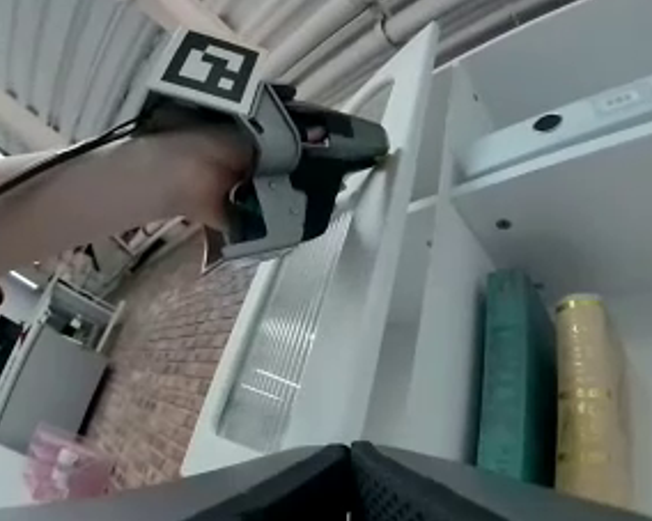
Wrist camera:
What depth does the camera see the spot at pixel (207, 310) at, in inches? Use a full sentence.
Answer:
The spot at pixel (207, 310) appears at a camera distance of 63.7 inches.
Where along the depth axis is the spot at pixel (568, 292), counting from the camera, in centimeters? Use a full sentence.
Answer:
The camera sees the spot at pixel (568, 292) at a depth of 39.5 centimeters.
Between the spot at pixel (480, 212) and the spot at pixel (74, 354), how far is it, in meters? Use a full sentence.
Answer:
The vector from the spot at pixel (74, 354) to the spot at pixel (480, 212) has a length of 2.988 meters.
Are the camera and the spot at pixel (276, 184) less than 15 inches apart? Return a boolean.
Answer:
True
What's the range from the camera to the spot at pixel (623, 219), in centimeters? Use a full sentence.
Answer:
The spot at pixel (623, 219) sits 28.1 centimeters from the camera.
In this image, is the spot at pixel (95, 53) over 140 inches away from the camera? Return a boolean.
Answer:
False
